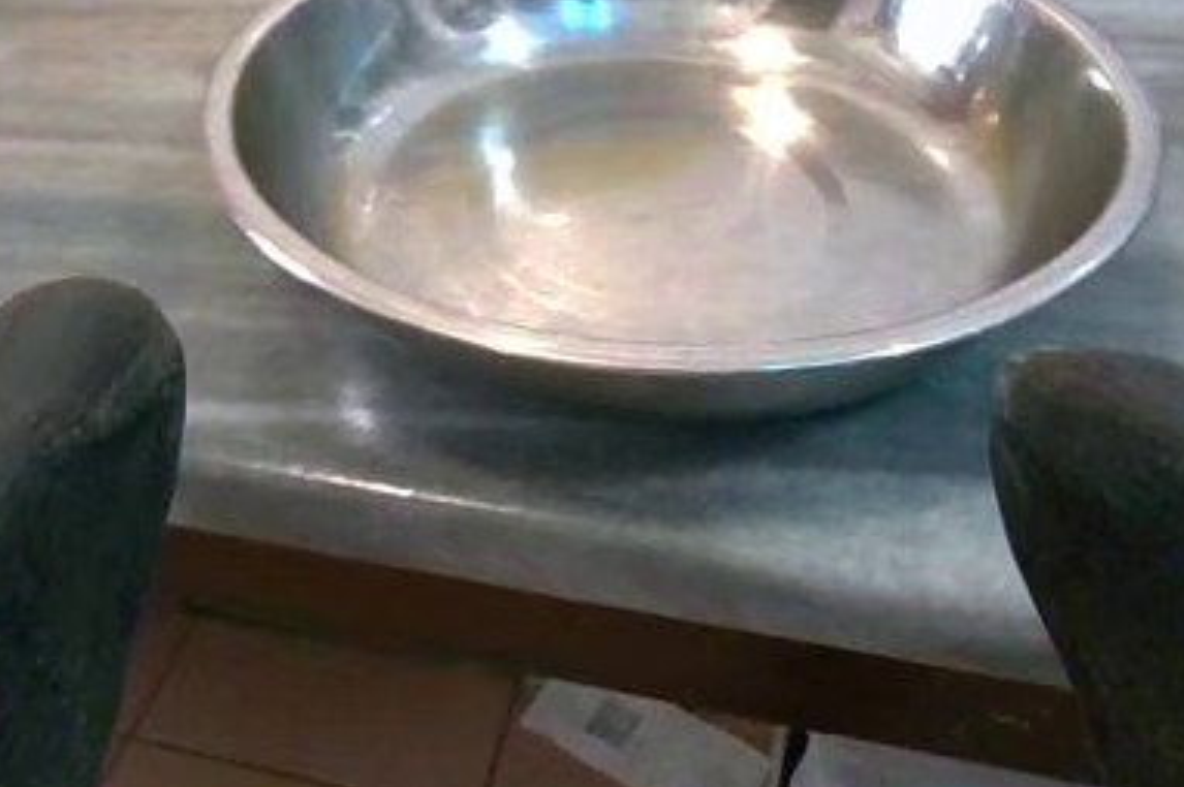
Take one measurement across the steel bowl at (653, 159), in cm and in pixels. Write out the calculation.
Real size ≈ 15.0 cm
Edge pixels: (212, 159), (1157, 159)
Apparent size = 1157 − 212 = 945 px
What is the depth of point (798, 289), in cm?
22.1
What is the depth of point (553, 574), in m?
0.192
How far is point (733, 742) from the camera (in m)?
0.912
